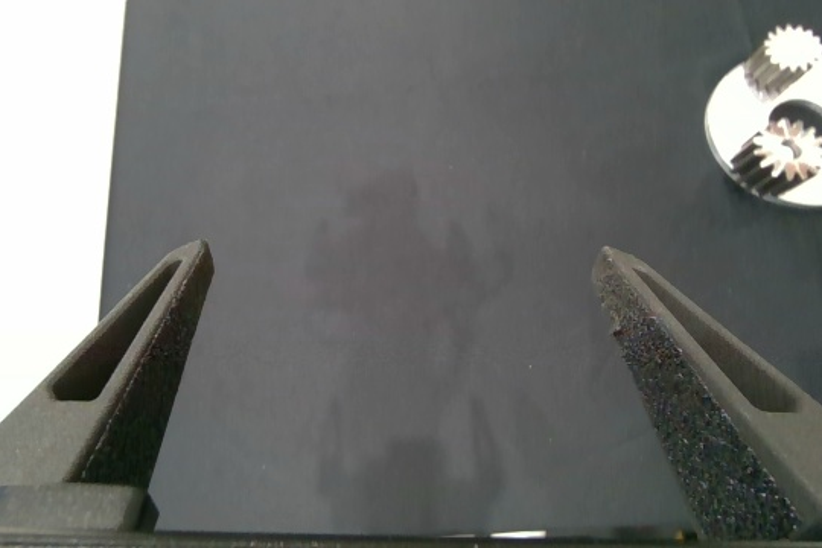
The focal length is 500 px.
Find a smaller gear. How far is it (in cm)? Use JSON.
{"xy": [777, 160], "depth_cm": 36.0}
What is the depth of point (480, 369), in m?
0.38
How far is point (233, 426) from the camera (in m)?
0.38
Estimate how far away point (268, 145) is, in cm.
44.7
